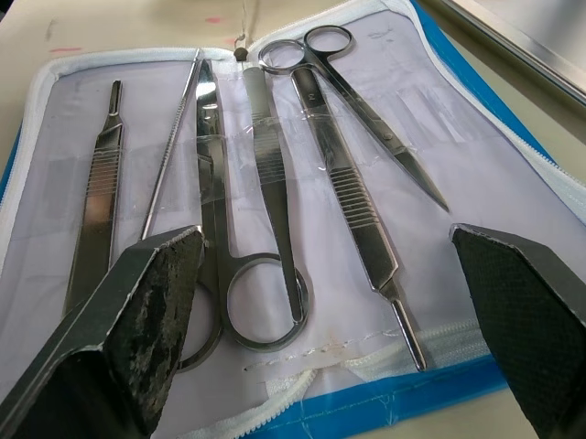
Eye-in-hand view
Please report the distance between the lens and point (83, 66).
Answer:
Close to 166 millimetres.
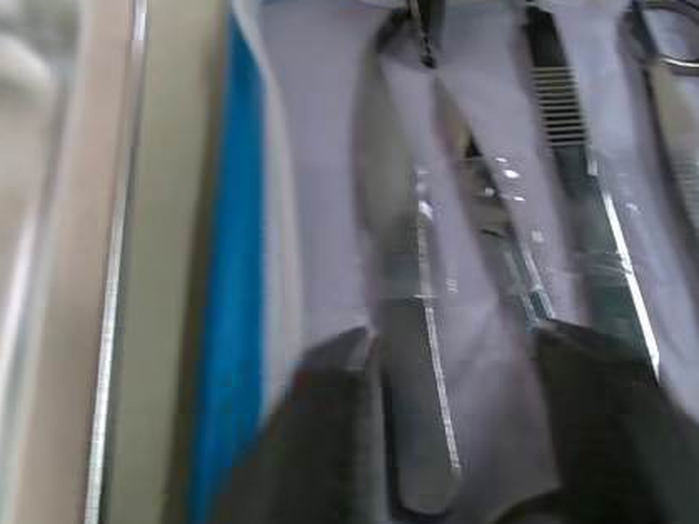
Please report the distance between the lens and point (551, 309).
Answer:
Close to 112 millimetres.
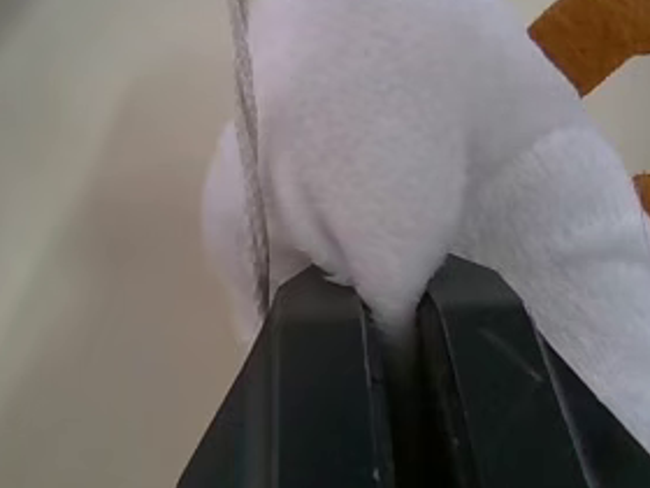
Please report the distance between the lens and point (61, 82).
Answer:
Close to 160 millimetres.
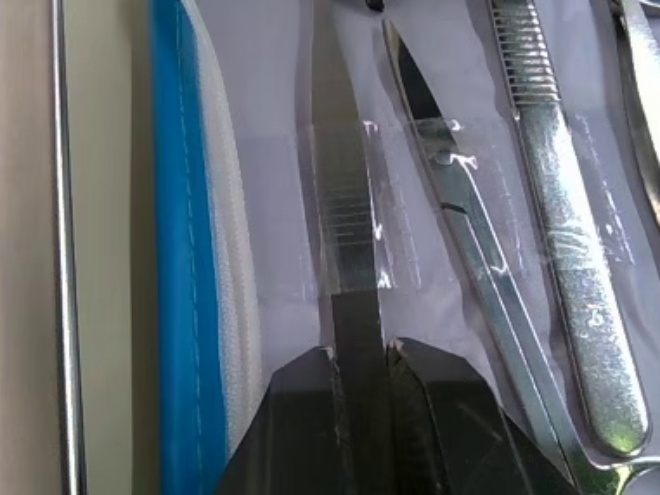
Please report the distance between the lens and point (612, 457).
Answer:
Close to 101 millimetres.
